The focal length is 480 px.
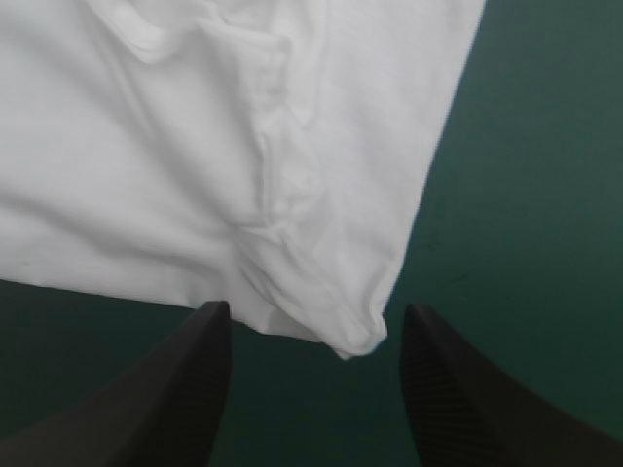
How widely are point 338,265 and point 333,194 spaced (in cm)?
3.2

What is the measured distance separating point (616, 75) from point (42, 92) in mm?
241

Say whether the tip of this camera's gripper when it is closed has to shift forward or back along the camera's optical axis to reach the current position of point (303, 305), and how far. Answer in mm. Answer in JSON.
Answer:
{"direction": "forward", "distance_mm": 98}

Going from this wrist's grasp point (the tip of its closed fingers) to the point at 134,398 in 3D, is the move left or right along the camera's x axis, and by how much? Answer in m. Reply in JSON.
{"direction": "left", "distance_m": 0.029}

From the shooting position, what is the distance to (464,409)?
0.079 metres

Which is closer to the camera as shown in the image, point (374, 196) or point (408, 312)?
point (408, 312)

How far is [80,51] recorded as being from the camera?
206mm

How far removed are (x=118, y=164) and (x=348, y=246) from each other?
0.109 meters

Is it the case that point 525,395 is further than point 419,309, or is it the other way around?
point 419,309

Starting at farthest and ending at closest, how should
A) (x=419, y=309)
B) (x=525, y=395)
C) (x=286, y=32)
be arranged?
1. (x=286, y=32)
2. (x=419, y=309)
3. (x=525, y=395)

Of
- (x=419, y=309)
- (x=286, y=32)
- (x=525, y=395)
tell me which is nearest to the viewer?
(x=525, y=395)

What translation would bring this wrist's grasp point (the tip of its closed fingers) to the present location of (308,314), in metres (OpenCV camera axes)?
(-0.002, 0.016, 0.100)

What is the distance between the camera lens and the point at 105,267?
0.732 feet

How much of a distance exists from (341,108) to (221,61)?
0.054 m

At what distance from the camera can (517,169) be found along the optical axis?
0.687 ft

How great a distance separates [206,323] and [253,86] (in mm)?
126

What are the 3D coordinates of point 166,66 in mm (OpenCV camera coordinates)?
(-61, -61, 204)

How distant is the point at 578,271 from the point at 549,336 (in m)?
0.033

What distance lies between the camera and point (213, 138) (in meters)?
0.208

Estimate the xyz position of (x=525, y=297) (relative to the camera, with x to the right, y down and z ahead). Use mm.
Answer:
(99, 40, 222)

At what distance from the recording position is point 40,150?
0.701 feet

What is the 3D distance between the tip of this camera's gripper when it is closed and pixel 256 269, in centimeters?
10.0

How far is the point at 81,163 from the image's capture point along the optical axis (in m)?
0.214

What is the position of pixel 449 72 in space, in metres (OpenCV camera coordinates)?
(0.058, -0.058, 0.201)

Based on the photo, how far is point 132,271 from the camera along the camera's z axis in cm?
22.4

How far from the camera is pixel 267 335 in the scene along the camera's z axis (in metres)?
0.233

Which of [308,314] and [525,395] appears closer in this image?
[525,395]
